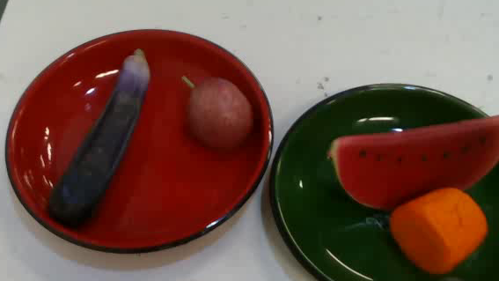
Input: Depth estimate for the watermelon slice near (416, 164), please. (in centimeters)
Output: 41.7 centimeters
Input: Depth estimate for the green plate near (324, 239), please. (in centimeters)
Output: 45.3 centimeters
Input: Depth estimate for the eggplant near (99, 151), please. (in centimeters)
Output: 46.8 centimeters
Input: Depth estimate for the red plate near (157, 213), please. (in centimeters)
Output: 48.0 centimeters
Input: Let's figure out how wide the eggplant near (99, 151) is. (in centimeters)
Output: 3.6 centimeters
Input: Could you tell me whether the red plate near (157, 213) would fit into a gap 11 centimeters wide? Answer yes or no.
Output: No
